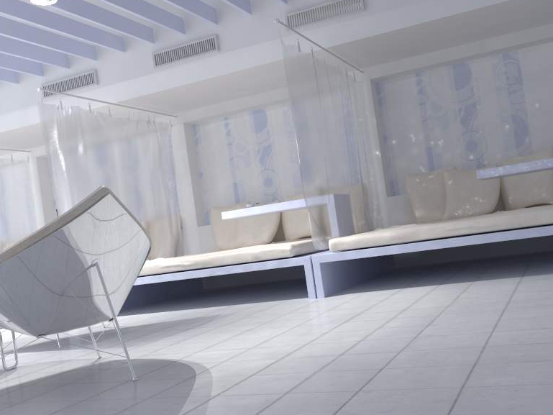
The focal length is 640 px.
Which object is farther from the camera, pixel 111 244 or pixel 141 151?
pixel 141 151

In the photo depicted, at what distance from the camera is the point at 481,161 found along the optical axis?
6.08 metres

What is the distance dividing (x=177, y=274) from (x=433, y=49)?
319cm

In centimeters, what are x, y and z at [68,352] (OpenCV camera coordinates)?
(-114, 80, 353)

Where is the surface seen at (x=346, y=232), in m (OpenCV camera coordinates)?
(0.57, 0.20, 5.12)

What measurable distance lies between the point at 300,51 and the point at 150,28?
1.98 m

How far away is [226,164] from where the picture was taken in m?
7.25

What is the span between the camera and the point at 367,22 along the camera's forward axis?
5.30 m

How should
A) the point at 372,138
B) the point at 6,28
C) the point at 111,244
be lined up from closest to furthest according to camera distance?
the point at 111,244 → the point at 6,28 → the point at 372,138

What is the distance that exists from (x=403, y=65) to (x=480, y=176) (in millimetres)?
1880

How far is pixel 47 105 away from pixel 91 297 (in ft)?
10.9

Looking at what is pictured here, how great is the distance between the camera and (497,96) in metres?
6.01

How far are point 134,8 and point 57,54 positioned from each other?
154 cm

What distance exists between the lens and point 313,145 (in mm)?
4817

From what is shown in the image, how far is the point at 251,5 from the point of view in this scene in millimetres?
5748

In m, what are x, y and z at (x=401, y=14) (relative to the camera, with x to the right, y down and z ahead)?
(1.02, -1.57, 5.18)

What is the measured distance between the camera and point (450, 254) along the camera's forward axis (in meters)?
6.02

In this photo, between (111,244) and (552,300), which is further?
(552,300)

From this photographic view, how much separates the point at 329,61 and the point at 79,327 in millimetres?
3955

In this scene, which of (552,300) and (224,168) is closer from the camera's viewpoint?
(552,300)

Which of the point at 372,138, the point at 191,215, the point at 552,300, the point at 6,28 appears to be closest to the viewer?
the point at 552,300

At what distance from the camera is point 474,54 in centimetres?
590

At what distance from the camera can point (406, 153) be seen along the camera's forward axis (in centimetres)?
639
